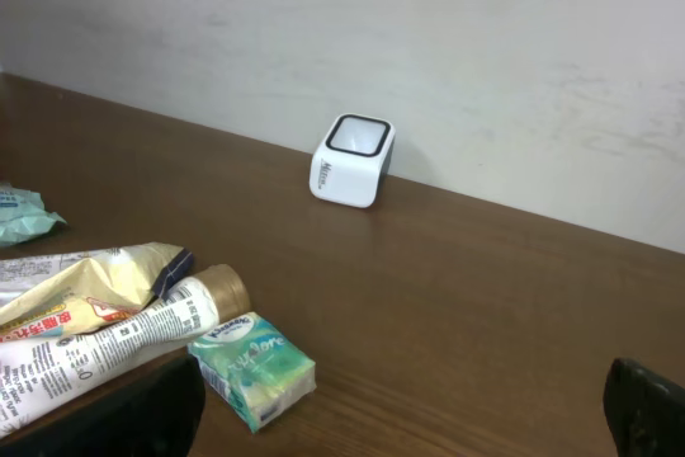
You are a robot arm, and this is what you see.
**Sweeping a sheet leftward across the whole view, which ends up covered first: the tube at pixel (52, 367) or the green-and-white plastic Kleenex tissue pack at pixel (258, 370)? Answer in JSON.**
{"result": "the green-and-white plastic Kleenex tissue pack"}

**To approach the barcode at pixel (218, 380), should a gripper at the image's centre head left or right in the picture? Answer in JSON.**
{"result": "left"}

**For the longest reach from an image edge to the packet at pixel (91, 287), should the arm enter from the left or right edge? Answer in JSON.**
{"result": "right"}

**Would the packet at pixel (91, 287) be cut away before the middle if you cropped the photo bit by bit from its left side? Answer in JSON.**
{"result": "yes"}

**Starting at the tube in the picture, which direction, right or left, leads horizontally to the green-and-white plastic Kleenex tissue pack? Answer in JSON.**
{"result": "right"}

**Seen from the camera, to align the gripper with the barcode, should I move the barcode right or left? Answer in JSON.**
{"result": "right"}

